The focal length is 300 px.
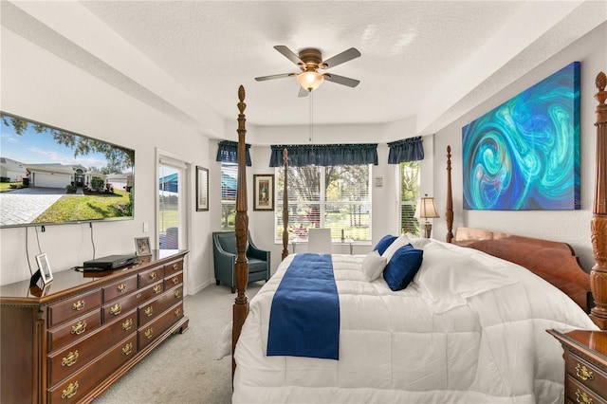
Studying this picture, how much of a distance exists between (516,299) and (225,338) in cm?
183

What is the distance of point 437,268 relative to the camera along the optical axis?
2.11m

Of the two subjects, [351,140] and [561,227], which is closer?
[561,227]

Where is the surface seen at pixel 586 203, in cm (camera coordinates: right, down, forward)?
(178, 1, 187)

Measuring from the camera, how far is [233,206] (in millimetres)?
5410

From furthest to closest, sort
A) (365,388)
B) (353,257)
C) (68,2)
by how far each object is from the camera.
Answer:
(353,257) → (68,2) → (365,388)

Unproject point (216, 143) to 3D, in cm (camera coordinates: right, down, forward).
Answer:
(-149, -100, 509)

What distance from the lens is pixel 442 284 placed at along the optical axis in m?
2.01

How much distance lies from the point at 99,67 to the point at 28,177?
1046mm

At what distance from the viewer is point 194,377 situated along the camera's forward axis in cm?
233

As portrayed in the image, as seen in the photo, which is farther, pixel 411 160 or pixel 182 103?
pixel 411 160

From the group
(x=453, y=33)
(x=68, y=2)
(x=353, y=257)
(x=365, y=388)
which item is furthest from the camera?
(x=353, y=257)

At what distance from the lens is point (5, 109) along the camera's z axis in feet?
6.13

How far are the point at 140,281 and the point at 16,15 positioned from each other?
1.96 m

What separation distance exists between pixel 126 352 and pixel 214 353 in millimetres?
733

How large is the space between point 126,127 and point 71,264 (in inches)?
55.7

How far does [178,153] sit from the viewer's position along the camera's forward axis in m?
4.04

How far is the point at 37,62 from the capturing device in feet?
6.89

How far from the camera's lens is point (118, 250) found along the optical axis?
2.91 meters

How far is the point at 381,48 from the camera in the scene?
8.72 ft

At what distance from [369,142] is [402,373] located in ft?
13.6

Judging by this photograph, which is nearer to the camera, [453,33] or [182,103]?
[453,33]

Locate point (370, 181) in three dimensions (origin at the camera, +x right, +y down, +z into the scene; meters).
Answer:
(1.23, -0.37, 5.43)
